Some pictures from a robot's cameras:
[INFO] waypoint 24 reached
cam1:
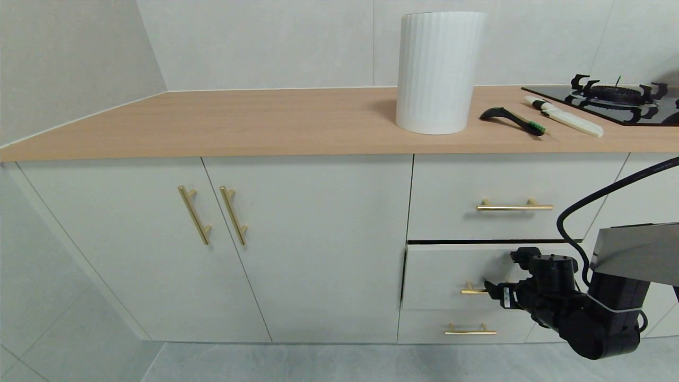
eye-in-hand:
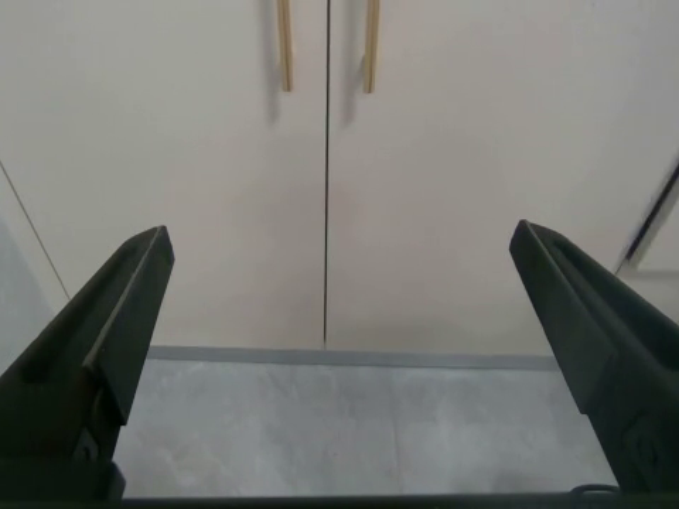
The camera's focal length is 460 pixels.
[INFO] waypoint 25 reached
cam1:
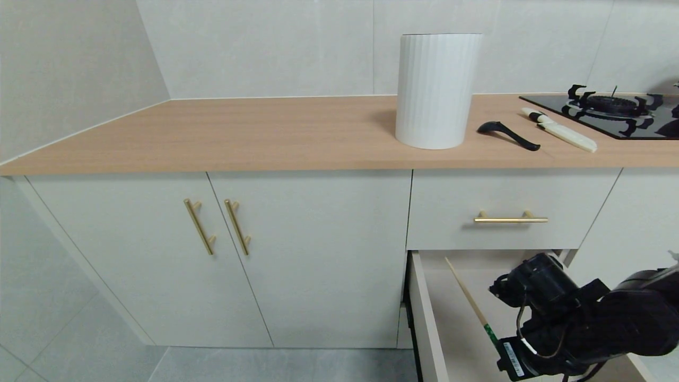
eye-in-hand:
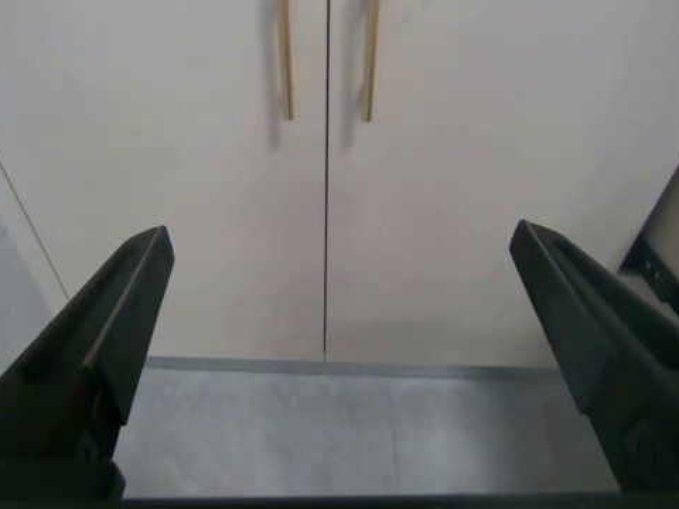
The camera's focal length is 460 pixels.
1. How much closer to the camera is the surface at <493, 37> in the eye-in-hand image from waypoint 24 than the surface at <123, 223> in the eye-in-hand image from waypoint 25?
12.3 centimeters
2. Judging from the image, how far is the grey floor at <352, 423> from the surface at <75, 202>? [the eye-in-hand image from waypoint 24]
54.8 centimeters
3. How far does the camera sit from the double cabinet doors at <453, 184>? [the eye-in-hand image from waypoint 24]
56.2 centimeters
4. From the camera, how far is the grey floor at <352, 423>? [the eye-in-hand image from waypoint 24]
77.7 centimeters
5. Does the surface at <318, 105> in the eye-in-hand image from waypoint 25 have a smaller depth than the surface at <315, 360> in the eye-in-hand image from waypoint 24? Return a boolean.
true
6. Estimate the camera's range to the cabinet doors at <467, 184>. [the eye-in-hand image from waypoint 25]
55.9 centimeters
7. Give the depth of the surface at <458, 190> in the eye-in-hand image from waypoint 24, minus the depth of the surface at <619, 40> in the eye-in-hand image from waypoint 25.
10.6 centimeters
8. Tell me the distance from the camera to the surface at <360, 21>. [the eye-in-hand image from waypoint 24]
44.0 centimeters
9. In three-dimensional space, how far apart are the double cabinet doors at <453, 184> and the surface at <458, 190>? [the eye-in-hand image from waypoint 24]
1.1 centimeters
